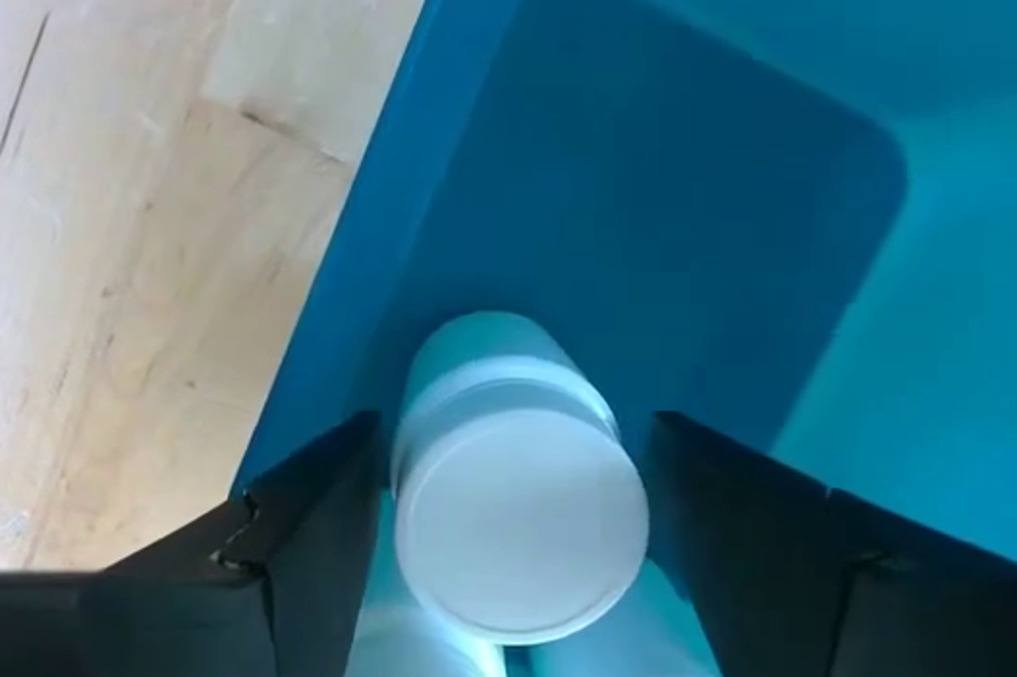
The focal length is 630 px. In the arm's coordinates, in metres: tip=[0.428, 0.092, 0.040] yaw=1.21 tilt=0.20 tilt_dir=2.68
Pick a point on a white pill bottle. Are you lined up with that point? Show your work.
White pill bottle: at (516, 475)
Spot straight below the gripper: (530, 445)
Offset right in the image ≈ -0.005 m
Offset up in the image ≈ 0.004 m
Image right, in the arm's axes = (cos(yaw), sin(yaw)) = (cos(1.21), sin(1.21)) = (0.353, 0.936)
Image up, in the arm's axes = (-sin(yaw), cos(yaw)) = (-0.936, 0.353)
Move = offset right · image right + offset up · image up = -0.005 · (0.353, 0.936) + 0.004 · (-0.936, 0.353) = (-0.006, -0.003) m
Target = tip + move = (0.428, 0.092) + (-0.006, -0.003) = (0.422, 0.089) m
Length of the move = √((-0.006)² + (-0.003)²) = 0.007 m
Lined up (within 0.02 m)? 0.007 < 0.02, so yes
